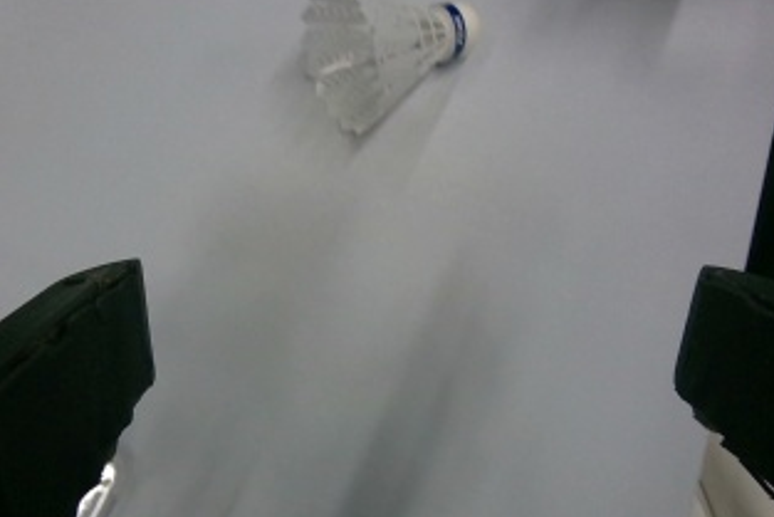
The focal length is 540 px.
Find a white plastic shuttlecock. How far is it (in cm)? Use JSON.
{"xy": [379, 40], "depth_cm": 21.4}
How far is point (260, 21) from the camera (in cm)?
27.9
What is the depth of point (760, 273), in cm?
25.3
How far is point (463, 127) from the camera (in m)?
0.25
